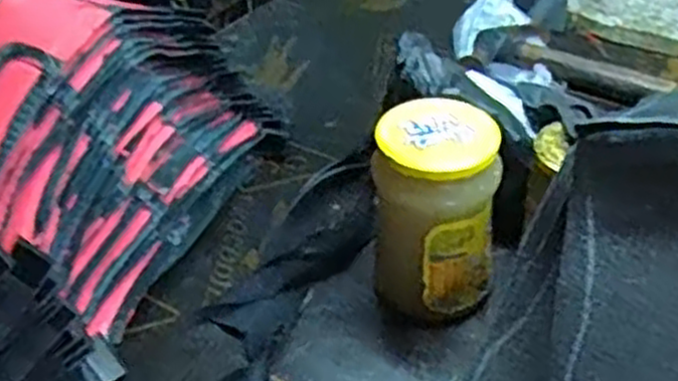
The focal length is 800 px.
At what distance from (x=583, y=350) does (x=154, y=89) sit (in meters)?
0.318

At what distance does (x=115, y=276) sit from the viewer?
520 millimetres

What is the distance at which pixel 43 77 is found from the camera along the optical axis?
0.445 metres

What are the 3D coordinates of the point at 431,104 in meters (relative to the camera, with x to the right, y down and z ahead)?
(0.057, -0.054, 0.498)

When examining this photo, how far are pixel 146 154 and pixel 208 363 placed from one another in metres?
0.142

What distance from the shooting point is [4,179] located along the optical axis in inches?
17.46

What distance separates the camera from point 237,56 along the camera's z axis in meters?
0.802

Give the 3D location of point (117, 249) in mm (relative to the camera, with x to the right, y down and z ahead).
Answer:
(-143, 38, 514)

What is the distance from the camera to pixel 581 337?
40.1 cm

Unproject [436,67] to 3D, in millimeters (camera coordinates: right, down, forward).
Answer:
(68, -86, 562)

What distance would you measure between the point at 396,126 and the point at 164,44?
182mm

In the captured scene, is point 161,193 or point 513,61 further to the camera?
point 513,61

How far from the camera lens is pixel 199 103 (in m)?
0.603

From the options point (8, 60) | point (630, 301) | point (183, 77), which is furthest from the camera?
point (183, 77)

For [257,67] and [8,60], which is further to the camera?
[257,67]

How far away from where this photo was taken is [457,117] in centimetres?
49.0

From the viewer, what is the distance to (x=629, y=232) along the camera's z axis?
398 mm

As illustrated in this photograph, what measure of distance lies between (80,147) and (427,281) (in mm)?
229

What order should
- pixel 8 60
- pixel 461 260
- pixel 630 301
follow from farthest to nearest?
pixel 461 260, pixel 8 60, pixel 630 301

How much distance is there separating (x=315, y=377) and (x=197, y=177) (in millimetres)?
160

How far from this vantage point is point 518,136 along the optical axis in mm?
551

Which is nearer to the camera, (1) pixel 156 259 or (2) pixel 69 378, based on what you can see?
(2) pixel 69 378

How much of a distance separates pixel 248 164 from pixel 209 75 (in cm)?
8.1
